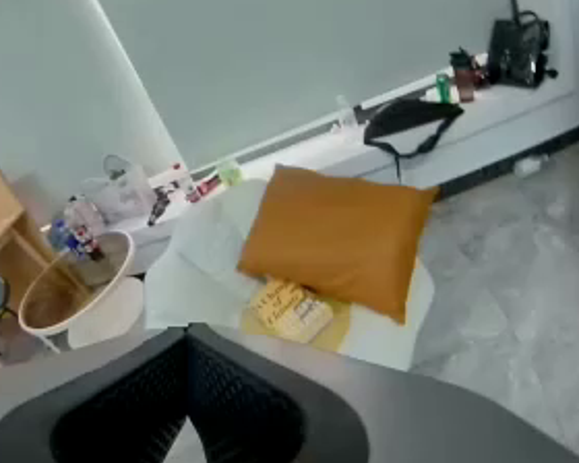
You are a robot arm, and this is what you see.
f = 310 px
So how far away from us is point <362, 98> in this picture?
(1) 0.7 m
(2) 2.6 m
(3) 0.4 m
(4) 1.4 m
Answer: (4)
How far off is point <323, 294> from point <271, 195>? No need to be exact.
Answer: 0.4 m.
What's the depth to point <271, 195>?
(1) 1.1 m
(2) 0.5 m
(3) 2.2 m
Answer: (1)
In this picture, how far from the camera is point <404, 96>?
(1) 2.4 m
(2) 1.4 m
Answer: (2)
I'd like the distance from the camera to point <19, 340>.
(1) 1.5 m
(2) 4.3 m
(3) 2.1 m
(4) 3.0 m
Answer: (1)
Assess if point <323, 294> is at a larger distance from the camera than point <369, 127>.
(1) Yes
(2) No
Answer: (2)
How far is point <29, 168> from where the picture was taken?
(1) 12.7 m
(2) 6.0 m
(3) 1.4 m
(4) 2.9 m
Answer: (3)
